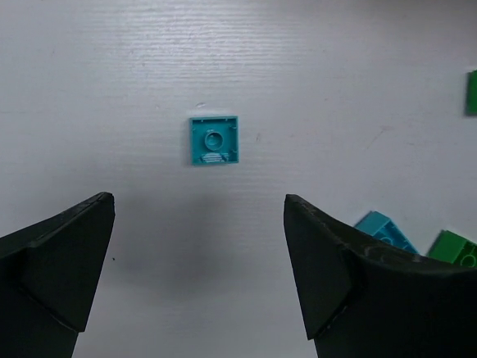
Filling the blank in 'the teal-blue lego near (x=213, y=133) is to the ___ of the green lego near (x=472, y=77)', which word makes it false, right or left?
Right
Does moving the teal-blue lego near (x=213, y=133) rightward, as the camera sees it, eat into the gap between it and the green lego near (x=472, y=77)?
Yes
